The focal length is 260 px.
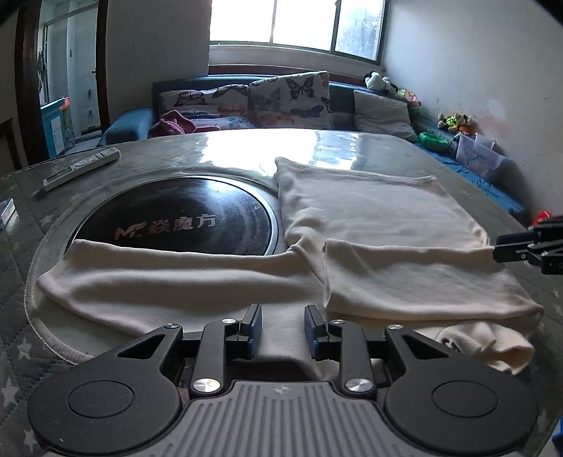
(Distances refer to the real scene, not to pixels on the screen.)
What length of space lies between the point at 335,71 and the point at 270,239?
290.2cm

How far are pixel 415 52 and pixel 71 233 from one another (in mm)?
3169

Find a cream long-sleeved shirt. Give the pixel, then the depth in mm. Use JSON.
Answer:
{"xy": [369, 218], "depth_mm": 288}

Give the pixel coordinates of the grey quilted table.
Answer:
(21, 316)

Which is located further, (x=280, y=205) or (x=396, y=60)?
(x=396, y=60)

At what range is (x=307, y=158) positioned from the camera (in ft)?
1.409

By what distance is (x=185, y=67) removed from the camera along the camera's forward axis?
1462 mm

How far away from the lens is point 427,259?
0.767 feet

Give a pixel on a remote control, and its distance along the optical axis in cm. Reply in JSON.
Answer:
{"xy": [81, 167], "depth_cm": 33.4}

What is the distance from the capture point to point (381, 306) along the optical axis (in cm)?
17.8

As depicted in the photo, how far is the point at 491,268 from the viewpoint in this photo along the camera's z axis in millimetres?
230

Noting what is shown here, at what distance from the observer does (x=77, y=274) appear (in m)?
0.185

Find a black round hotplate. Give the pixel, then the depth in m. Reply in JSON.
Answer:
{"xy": [176, 218], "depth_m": 0.272}

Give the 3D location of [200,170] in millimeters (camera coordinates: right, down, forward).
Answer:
(-123, -116, 366)

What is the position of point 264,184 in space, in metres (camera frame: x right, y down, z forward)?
(-0.025, -0.084, 0.341)

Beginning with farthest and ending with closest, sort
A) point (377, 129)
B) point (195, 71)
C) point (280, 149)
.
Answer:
point (377, 129) > point (195, 71) > point (280, 149)

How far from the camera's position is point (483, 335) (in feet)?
0.515

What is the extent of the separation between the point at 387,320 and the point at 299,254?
8.8 cm

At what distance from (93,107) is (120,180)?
12.868 ft

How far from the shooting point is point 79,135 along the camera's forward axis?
2680mm

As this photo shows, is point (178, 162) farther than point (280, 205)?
Yes
